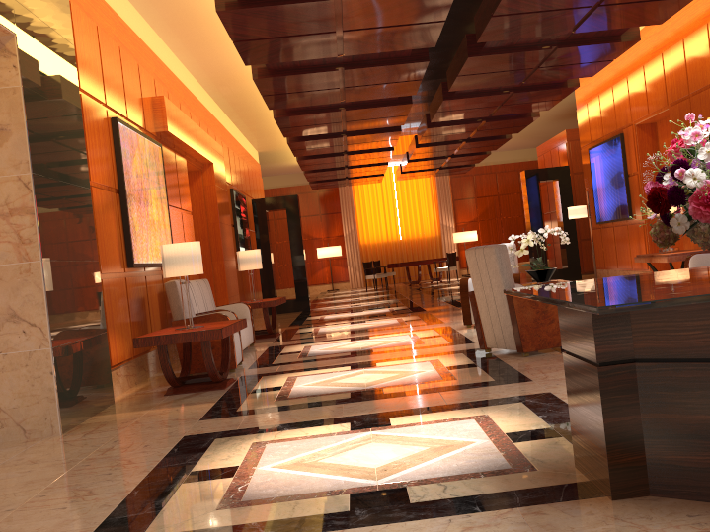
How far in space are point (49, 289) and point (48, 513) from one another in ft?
8.20

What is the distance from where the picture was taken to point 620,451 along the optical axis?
3.11 metres

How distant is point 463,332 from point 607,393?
6.95 meters

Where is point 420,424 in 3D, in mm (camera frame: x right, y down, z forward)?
(368, 894, 4914)

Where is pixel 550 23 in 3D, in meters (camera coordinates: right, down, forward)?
(2.12, -2.63, 9.38)

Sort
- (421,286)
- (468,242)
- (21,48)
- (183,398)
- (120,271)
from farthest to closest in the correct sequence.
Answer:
(468,242)
(421,286)
(120,271)
(183,398)
(21,48)

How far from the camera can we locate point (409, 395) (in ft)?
19.7

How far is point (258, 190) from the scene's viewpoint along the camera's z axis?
73.1 ft

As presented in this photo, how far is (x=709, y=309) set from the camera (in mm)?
2897

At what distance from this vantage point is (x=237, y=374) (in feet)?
27.6

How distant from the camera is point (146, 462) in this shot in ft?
15.7

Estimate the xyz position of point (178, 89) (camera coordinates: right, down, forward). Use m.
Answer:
(-2.50, -2.50, 12.49)

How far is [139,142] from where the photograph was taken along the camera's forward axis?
9359 mm

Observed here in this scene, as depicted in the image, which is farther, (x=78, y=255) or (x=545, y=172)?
(x=545, y=172)

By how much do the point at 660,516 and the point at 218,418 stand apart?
3631 millimetres

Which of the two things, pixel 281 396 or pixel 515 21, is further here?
pixel 515 21

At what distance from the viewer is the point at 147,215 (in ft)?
30.6

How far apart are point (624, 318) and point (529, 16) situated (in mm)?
6581

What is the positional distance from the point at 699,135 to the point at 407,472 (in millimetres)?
1877

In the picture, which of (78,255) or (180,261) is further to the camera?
(180,261)

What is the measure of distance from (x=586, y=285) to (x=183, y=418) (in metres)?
3.41

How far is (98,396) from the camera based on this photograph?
22.8ft

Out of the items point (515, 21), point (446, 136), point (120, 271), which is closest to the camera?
point (120, 271)
